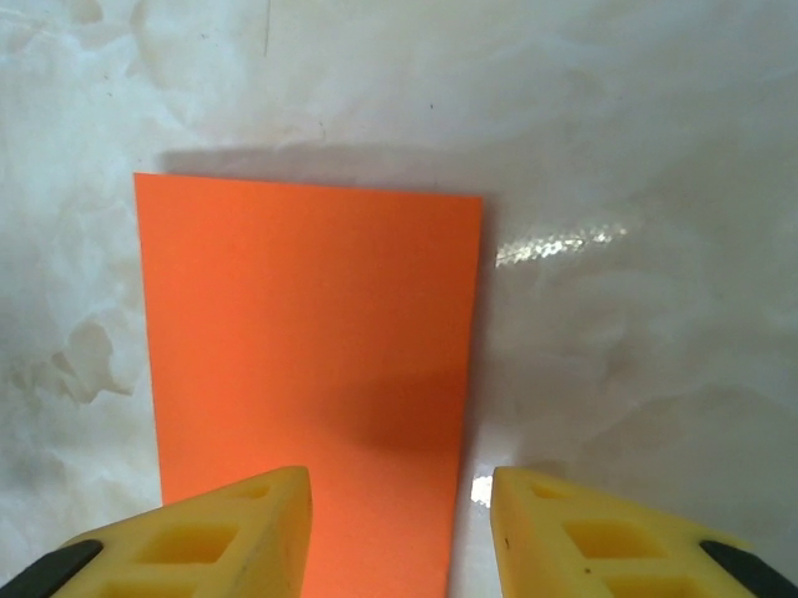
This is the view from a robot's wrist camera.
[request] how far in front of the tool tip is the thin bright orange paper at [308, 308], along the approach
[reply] 3.4 centimeters.
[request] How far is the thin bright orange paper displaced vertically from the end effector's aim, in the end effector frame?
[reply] Up by 2.2 centimeters.
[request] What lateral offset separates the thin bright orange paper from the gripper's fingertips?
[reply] Left by 2.2 centimeters.
